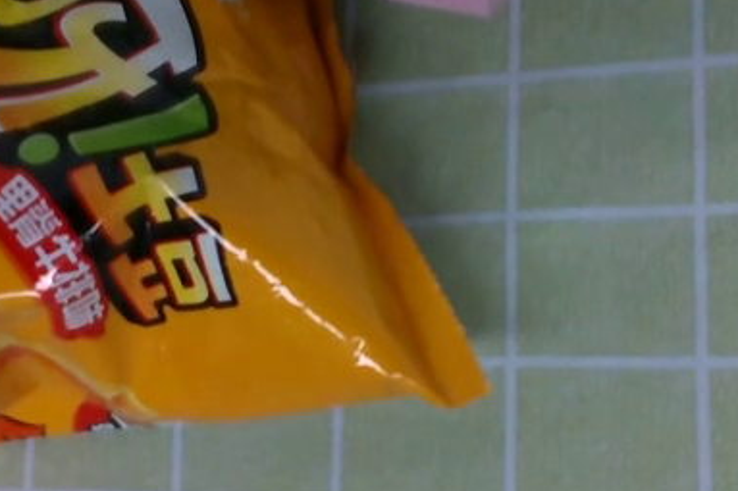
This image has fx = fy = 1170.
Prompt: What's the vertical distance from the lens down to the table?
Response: The lens's height over the table is 32 centimetres.

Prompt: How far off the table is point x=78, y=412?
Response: Measured up from the table, point x=78, y=412 is at 2 centimetres.

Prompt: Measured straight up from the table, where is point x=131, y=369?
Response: Point x=131, y=369 is 5 centimetres above the table.

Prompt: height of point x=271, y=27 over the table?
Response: Relative to the table, the height of point x=271, y=27 is 4 centimetres.

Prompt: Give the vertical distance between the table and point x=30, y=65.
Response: Measured up from the table, point x=30, y=65 is at 7 centimetres.

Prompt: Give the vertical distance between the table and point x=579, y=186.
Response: Measured up from the table, point x=579, y=186 is at 0 centimetres.

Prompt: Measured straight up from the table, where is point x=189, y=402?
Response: Measured up from the table, point x=189, y=402 is at 4 centimetres.

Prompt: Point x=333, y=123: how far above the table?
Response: Measured up from the table, point x=333, y=123 is at 3 centimetres.

